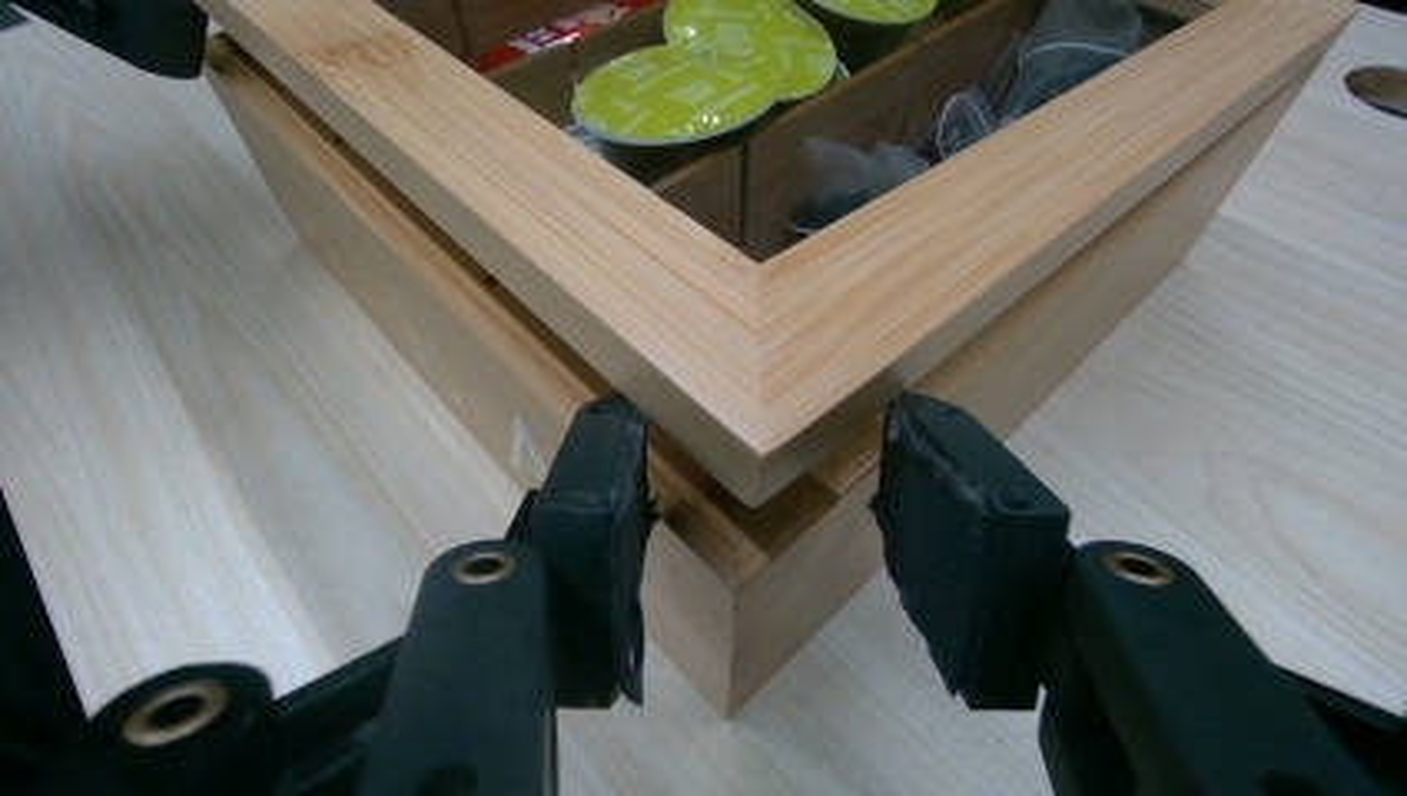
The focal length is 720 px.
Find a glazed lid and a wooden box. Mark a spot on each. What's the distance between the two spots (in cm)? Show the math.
Glazed lid: at (671, 94), depth ≈ 17.6 cm
Wooden box: at (559, 283), depth ≈ 9.3 cm
Difference in the image plane ≈ 6.0 cm
Depth difference = 17.6 - 9.3 = 8.3 cm
Distance = √(difference in the image plane² + depth difference²) = √(6.0² + 8.3²) = 10.2 cm
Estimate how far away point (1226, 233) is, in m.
0.266
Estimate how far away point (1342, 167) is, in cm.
29.0
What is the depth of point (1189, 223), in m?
0.213
